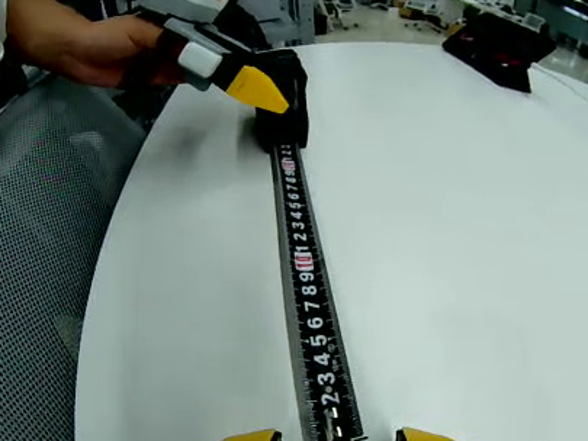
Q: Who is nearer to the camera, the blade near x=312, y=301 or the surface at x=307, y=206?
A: The blade near x=312, y=301 sits closer.
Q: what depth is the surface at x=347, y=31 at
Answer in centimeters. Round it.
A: 291 centimeters from the camera.
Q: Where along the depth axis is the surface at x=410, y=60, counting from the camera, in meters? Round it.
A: Close to 0.45 meters.
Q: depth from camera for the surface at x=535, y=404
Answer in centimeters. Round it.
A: The camera is 10 centimeters from the surface at x=535, y=404.
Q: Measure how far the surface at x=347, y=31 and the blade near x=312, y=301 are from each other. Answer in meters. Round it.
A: Straight line: 3.55 meters.
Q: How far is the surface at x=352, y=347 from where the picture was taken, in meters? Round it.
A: About 0.14 meters.
